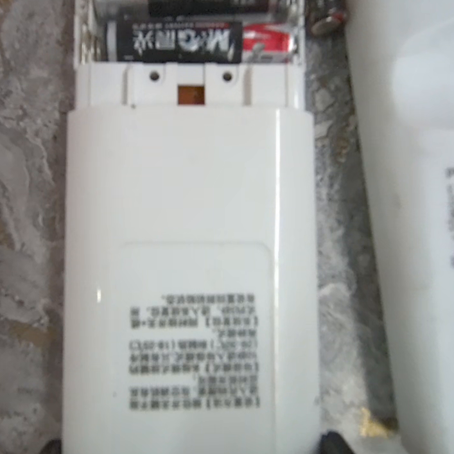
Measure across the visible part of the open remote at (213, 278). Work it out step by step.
True size: about 5.2 cm
Edge pixels: (65, 278), (316, 278)
Size in pixels = 316 - 65 = 251 px
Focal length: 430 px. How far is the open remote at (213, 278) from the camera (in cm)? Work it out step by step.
Distance = focal length * true size / size in pixels = 430 * 5.2 / 251 = 8.9 cm
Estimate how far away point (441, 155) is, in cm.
8.7
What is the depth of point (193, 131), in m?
0.088
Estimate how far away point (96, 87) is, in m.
0.092
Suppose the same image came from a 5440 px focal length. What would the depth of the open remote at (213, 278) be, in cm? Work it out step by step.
Distance = focal length * true size / size in pixels = 5440 * 5.2 / 251 = 112.7 cm
